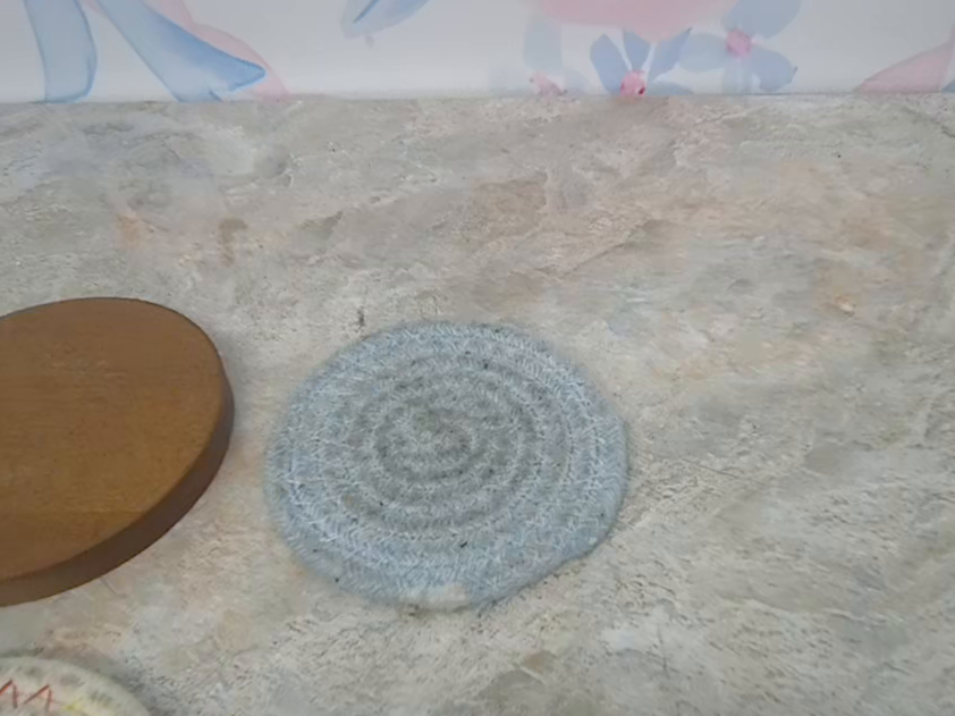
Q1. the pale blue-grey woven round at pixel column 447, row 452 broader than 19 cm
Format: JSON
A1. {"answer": false}

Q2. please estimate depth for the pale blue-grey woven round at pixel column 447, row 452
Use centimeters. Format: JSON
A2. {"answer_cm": 22.9}

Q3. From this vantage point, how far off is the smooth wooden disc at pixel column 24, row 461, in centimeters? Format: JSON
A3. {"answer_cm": 22.1}

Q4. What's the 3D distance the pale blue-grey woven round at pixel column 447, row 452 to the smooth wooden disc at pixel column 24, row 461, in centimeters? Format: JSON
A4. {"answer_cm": 12.1}

